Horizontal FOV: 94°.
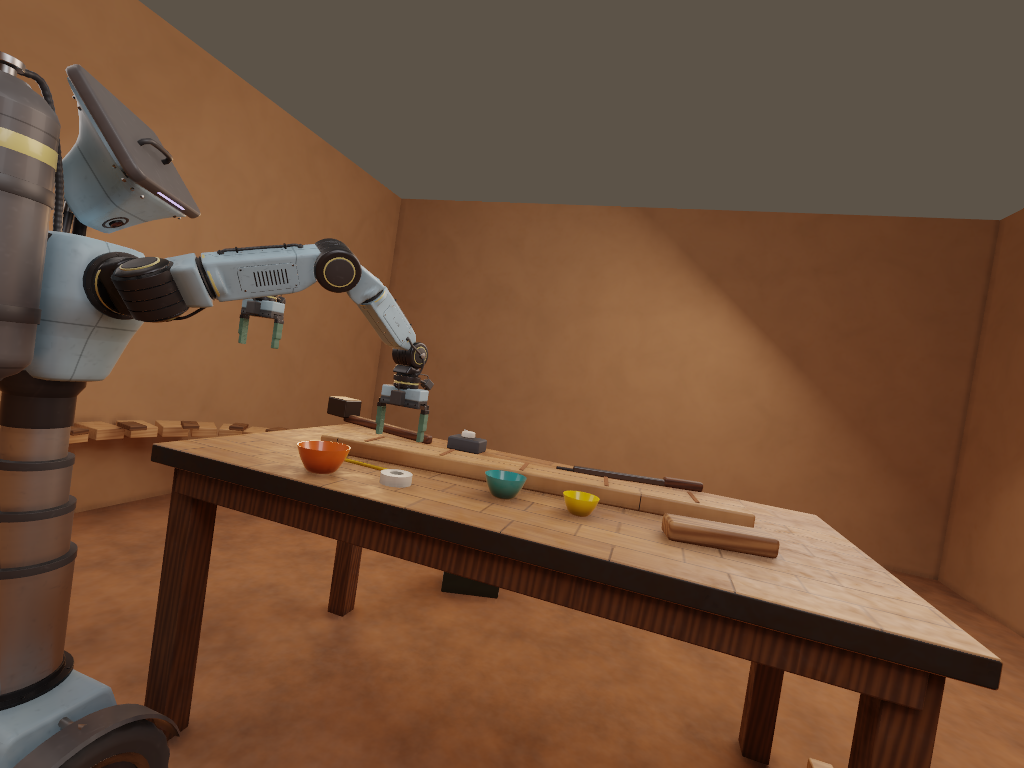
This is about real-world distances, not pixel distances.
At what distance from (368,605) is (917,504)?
13.618ft

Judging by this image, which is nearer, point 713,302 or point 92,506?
point 92,506

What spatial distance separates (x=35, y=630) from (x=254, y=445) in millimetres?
584

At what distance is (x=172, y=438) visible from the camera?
3.083 metres

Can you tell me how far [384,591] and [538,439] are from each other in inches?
101.30

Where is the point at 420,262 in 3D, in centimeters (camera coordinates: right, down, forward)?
(-97.6, -129.6, 505.4)

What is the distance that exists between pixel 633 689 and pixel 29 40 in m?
3.823

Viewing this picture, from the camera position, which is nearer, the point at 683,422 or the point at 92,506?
the point at 92,506

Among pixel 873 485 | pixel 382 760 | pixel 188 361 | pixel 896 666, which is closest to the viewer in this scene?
pixel 896 666

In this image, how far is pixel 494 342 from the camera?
4790 mm

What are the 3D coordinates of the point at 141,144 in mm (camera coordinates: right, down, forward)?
(-716, -463, 916)

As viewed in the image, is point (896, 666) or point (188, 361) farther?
point (188, 361)

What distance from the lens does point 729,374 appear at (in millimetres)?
4140

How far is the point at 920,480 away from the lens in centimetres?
372.0

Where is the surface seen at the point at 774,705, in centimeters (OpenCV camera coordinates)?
(83.5, 102.3, 150.8)

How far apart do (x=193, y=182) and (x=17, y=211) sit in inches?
107.04

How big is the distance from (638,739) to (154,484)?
3107 millimetres

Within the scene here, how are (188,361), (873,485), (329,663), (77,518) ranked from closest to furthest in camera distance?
(329,663)
(77,518)
(188,361)
(873,485)

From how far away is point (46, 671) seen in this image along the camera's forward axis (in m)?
0.941

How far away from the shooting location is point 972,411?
140.87 inches

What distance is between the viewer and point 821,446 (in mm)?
3924

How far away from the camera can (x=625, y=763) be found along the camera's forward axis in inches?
56.53

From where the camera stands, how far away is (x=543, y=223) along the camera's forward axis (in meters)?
4.660
